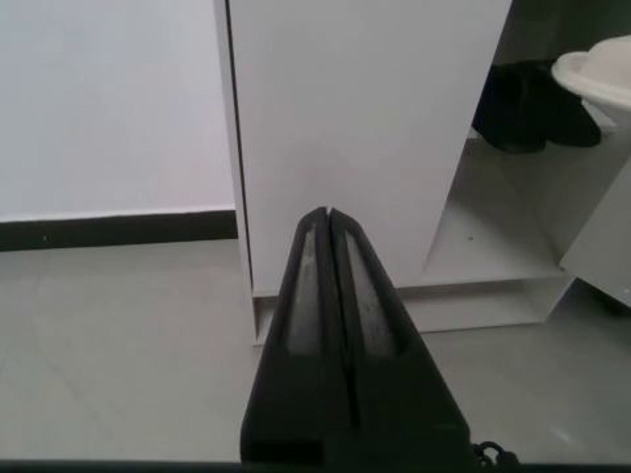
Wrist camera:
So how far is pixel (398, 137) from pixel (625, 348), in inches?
21.2 inches
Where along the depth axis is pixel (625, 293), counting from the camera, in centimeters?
54.5 centimeters
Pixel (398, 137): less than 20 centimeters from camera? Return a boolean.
False
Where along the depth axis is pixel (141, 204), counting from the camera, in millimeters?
704 millimeters
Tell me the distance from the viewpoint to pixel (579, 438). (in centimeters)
56.8 centimeters
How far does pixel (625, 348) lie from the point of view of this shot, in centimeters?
66.7 centimeters
